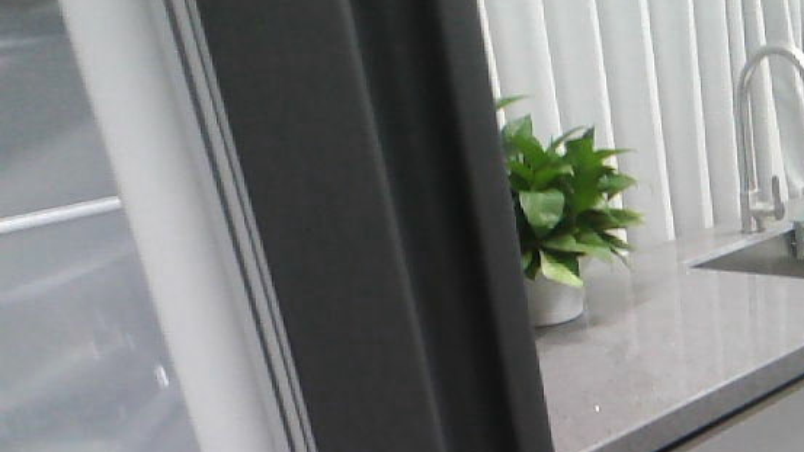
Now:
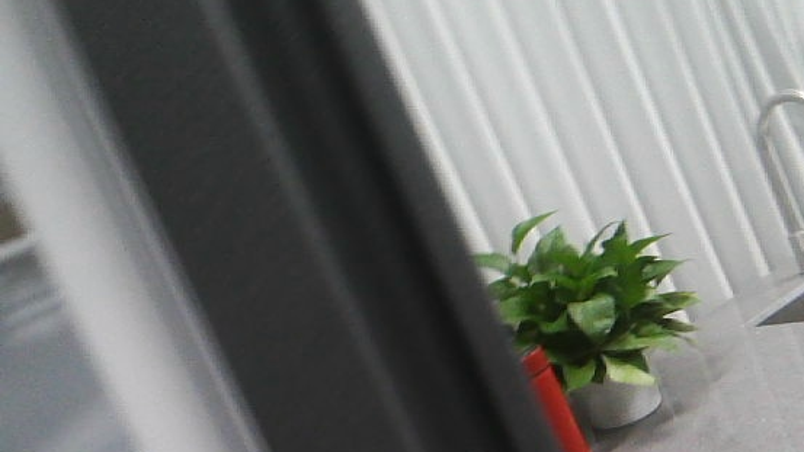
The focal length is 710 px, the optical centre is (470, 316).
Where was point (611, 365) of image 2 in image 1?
[546, 261]
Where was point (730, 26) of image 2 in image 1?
out of view
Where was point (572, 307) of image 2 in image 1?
[523, 195]
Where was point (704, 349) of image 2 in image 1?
[634, 274]
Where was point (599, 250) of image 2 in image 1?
[563, 149]
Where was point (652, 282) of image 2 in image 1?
[604, 194]
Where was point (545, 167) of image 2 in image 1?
[530, 59]
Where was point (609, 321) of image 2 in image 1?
[555, 218]
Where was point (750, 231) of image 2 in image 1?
[706, 181]
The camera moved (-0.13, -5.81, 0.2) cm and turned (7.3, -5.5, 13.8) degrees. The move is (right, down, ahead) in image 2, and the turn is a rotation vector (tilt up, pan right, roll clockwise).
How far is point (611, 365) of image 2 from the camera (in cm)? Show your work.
Same point in image 1: (546, 261)
Lens distortion: small
Without the rotation = (546, 261) rotated by (-7.3, 5.5, -13.8) degrees = (610, 326)
Disparity in y = 326 - 365 = -39 px
Pixels from centre = 326 - 316 = 10 px
Depth = (focal length * move down - pixels from centre * move ahead) / disparity = (710 * (-5.81) - 10 * 0.2) / (-39) = (-4125.1 - 2) / (-39) = -4127.1 / (-39) = 105.8 cm
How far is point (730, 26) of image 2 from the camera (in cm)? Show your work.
Same point in image 1: out of view, so can't triangulate
Depth by eye: about 174.9 cm
